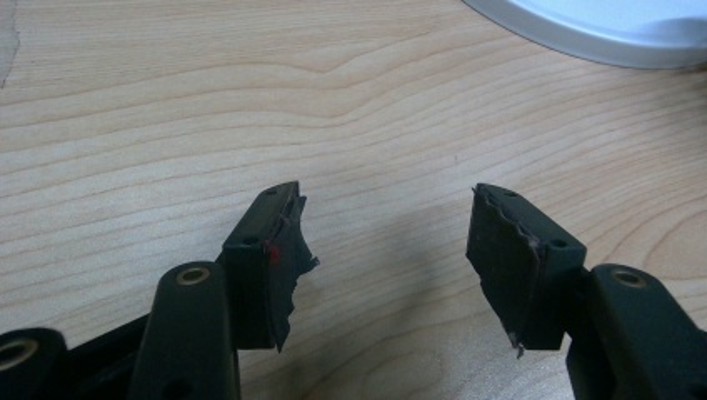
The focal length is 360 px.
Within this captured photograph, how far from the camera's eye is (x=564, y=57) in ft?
0.583

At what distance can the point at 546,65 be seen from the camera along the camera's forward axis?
0.173 m

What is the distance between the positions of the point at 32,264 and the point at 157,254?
3.5 cm

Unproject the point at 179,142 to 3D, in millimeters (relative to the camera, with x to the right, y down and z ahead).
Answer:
(-64, -21, 131)

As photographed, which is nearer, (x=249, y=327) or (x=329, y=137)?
(x=249, y=327)

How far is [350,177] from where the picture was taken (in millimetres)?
132

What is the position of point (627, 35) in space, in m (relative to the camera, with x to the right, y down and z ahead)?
(0.131, -0.079, 0.172)

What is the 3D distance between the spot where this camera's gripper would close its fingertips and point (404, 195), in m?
0.022

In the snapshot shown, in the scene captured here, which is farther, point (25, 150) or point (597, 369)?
point (25, 150)

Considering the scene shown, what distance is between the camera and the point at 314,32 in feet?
0.546

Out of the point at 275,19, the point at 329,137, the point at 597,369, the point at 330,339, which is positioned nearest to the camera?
the point at 597,369

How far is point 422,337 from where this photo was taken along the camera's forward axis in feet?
0.358

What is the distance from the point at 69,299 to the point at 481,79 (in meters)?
0.174

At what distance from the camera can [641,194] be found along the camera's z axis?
14.3cm

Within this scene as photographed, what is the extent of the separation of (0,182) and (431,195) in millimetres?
144

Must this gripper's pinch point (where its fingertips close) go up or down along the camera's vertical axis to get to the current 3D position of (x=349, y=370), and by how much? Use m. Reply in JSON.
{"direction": "down", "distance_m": 0.041}

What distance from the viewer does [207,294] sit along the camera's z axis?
63mm

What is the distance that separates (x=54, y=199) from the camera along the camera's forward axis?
0.382 feet

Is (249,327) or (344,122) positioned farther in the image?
(344,122)

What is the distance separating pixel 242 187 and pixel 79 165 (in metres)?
0.056

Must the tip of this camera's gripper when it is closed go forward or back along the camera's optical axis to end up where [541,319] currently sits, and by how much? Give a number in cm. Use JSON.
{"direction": "back", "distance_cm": 3.9}

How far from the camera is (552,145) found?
15.0 cm

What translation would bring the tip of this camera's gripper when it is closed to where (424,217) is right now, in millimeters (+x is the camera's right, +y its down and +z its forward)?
(15, -1, 15)

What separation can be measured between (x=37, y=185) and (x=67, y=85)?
44 mm

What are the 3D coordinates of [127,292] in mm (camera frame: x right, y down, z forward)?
(-67, 27, 106)

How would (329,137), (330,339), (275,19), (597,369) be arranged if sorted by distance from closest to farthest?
1. (597,369)
2. (330,339)
3. (329,137)
4. (275,19)
